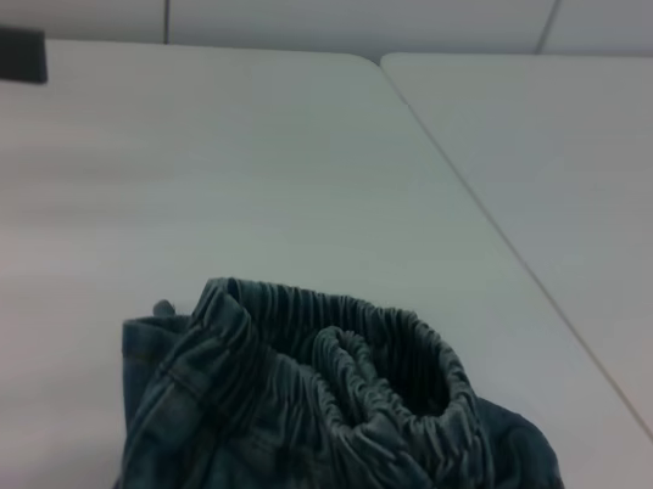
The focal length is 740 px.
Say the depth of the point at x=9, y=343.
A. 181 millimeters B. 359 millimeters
B
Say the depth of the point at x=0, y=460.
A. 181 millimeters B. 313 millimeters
B
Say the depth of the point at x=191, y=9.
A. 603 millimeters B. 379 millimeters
A
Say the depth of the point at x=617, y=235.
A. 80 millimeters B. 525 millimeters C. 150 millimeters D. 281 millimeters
B
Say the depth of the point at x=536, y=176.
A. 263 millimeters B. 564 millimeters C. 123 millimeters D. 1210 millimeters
B
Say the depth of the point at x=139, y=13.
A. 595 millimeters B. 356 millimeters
A
